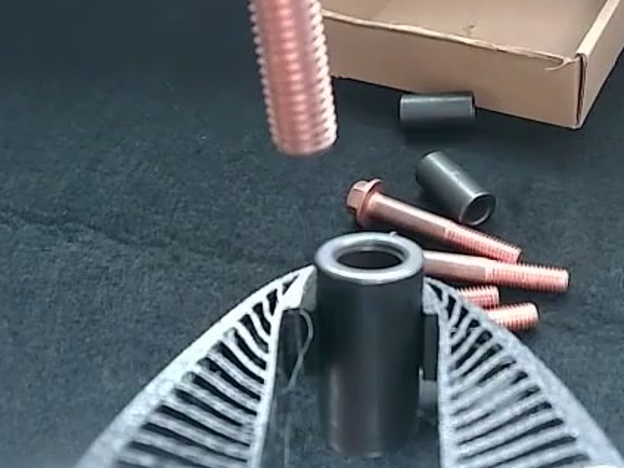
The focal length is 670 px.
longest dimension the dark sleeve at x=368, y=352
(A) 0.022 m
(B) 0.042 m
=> (B) 0.042 m
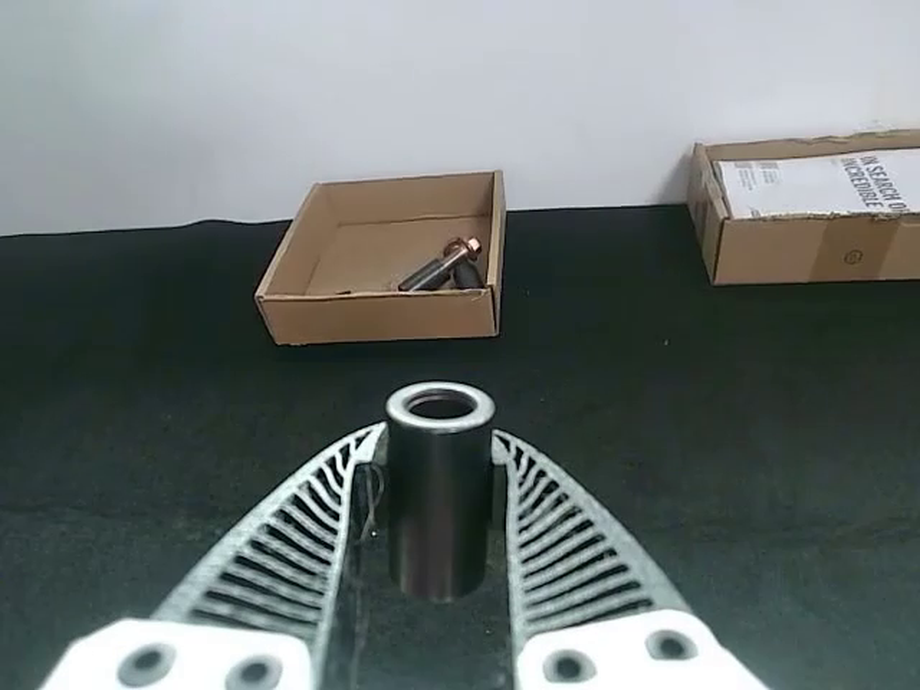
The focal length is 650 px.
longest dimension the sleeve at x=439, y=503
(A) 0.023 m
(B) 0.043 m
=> (B) 0.043 m
